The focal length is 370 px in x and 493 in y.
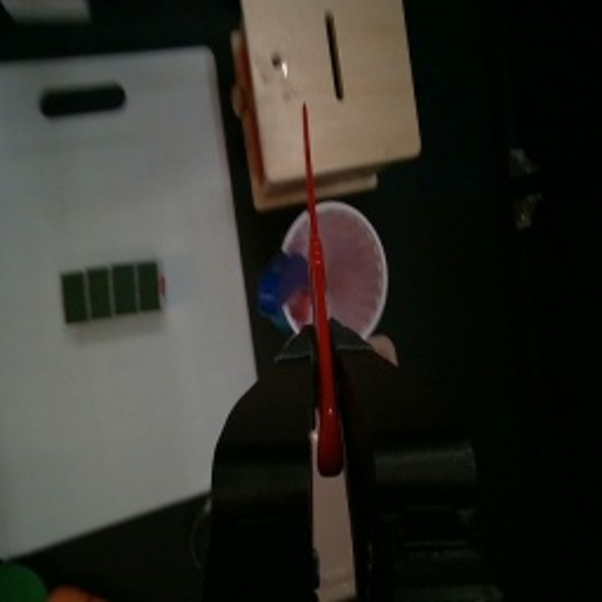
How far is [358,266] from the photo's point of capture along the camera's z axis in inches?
14.84

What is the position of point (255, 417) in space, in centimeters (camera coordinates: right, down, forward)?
(-1.1, 2.0, 8.3)

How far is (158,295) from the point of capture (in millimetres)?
378

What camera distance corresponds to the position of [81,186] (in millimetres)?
381

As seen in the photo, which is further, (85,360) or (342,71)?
(85,360)

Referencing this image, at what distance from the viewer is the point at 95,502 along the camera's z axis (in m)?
0.384

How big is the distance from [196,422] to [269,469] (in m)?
0.363

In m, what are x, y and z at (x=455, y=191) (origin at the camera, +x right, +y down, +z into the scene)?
(0.201, -0.109, 0.486)

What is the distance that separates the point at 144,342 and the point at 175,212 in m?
0.111

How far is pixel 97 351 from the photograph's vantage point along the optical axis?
0.385m

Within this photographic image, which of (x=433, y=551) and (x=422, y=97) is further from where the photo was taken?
(x=422, y=97)

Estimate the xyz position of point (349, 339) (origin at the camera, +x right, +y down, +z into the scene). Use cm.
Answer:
(1.5, 0.9, 11.8)

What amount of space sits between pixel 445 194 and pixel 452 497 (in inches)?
18.13

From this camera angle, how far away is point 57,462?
376 mm

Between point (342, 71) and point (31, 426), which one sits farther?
point (31, 426)

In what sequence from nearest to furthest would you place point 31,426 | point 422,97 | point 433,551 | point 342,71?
point 433,551, point 342,71, point 31,426, point 422,97

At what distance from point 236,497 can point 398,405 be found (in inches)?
1.53

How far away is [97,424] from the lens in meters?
0.385

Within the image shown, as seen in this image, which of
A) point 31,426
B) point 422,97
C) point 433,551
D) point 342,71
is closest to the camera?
point 433,551

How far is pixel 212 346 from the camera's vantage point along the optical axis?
413mm

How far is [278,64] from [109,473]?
13.86 inches

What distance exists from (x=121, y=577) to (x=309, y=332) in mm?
394

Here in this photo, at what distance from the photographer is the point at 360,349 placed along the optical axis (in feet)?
0.368
